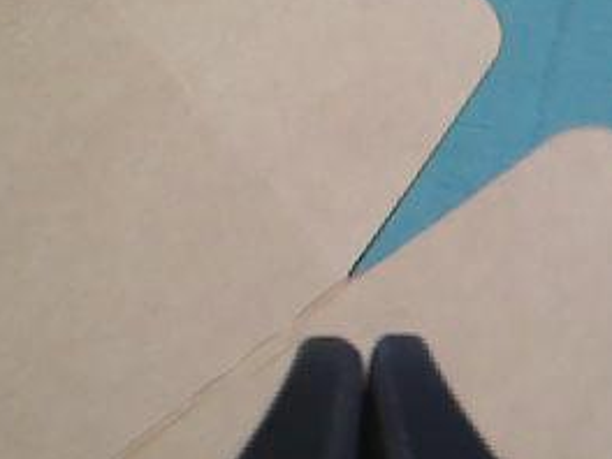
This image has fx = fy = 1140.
Kindly provide the distance between the surface at [89, 205] and the surface at [441, 230].
(A) 5.0 cm
(B) 10.1 cm
(C) 20.4 cm
(D) 41.4 cm
(B)
Please determine how far apart the surface at [536, 270] and the surface at [239, 334] are.
(A) 13.9 cm
(B) 8.9 cm
(B)
What's the distance from my viewpoint to the surface at [114, 38]?
(A) 34.3 cm
(B) 50.0 cm
(A)
If I drew a straight line from the surface at [121, 200] to the surface at [114, 38], how long would it be?
(A) 5.4 cm
(B) 3.7 cm
(A)
Camera distance of the surface at [536, 270]?
(A) 8.6 cm
(B) 65.2 cm
(C) 16.9 cm
(D) 33.2 cm
(D)
What's the difference between how far the surface at [441, 230] is and how far the surface at [314, 413] is from the camera?
(A) 15.6 cm
(B) 23.3 cm
(B)
Give me the depth of the surface at [239, 334].
(A) 15.3 cm
(B) 3.8 cm
(C) 31.0 cm
(D) 7.6 cm
(C)
What distance is the surface at [89, 205] from the camera at?
(A) 51.5 cm
(B) 32.0 cm
(B)
